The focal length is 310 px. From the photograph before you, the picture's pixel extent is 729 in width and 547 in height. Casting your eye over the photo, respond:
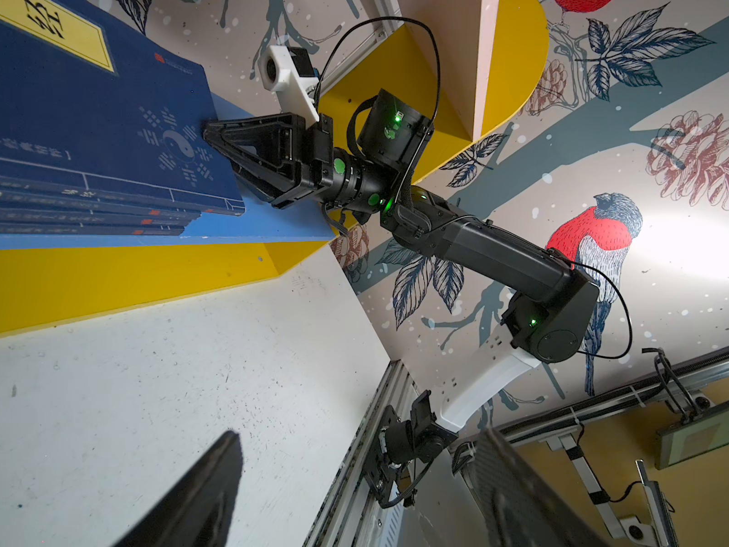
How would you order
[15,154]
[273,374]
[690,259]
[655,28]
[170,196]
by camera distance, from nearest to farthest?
[15,154] < [170,196] < [273,374] < [655,28] < [690,259]

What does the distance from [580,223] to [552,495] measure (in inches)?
31.59

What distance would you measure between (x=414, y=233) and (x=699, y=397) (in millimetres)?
809

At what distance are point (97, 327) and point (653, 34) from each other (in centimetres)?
102.9

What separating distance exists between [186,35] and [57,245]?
0.543 m

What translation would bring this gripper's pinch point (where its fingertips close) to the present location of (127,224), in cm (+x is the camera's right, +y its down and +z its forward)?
(-14.8, -7.8, 9.7)

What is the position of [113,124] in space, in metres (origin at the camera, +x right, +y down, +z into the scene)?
(-0.150, -0.083, 0.177)

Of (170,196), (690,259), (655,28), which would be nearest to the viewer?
(170,196)

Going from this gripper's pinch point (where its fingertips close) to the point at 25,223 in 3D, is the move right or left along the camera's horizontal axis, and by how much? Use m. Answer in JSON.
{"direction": "left", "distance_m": 0.165}

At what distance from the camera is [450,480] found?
812 millimetres

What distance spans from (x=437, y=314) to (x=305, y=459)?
527mm

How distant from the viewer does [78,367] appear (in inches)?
10.40

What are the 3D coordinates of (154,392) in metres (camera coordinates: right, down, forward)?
(-0.213, 0.112, 0.308)

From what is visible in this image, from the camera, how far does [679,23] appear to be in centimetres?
60.7

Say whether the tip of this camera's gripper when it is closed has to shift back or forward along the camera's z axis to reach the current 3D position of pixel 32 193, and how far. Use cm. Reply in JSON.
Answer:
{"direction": "forward", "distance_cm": 4.3}

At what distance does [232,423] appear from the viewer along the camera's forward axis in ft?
1.197

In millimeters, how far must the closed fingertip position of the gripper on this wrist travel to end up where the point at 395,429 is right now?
550

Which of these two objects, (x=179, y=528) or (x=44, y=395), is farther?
(x=44, y=395)

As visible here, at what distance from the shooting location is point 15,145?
132 millimetres

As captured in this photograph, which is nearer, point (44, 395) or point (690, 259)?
point (44, 395)

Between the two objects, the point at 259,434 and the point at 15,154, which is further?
the point at 259,434

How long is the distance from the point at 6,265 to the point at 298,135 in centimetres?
25.9

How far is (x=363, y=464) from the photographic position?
534 mm

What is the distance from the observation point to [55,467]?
0.745 ft

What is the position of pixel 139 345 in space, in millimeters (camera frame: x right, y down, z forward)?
(-234, 70, 315)

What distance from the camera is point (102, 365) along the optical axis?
0.280 m

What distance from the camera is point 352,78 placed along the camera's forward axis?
0.485 m
